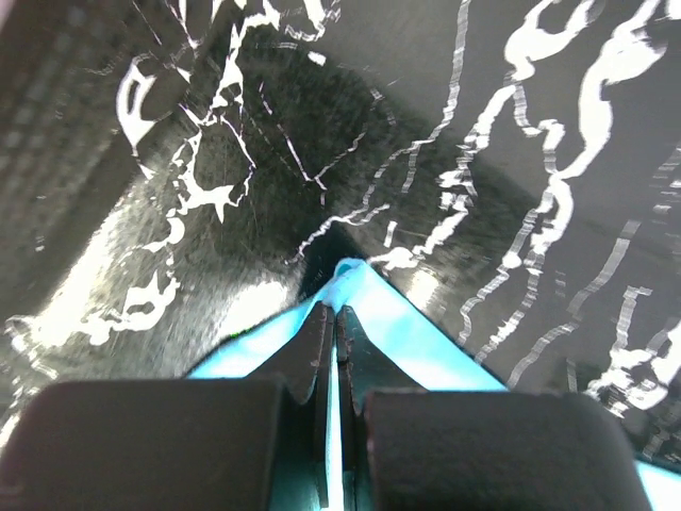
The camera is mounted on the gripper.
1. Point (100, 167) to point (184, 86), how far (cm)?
4 cm
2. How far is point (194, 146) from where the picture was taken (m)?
0.15 m
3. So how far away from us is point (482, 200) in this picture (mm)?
181 mm
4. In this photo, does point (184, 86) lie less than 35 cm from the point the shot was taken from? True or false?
true
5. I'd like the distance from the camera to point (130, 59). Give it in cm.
14 cm
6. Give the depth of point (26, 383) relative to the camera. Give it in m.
0.17 m
